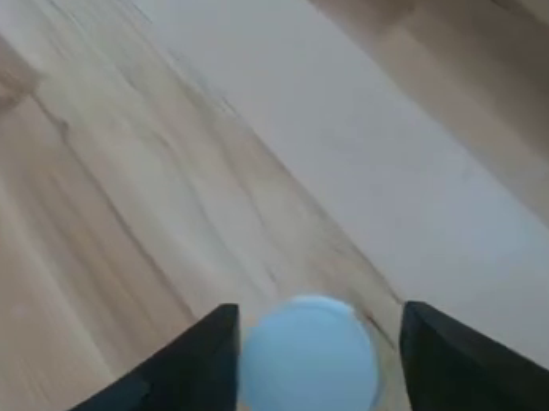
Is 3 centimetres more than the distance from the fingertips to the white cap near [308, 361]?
Yes.
